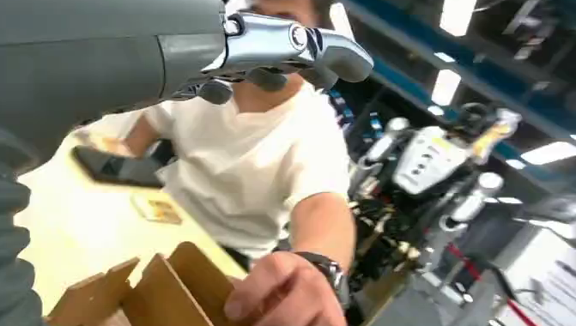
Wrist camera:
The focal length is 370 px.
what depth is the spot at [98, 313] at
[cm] 24.3
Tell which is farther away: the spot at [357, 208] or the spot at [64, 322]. spot at [357, 208]
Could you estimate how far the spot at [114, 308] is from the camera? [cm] 25.7
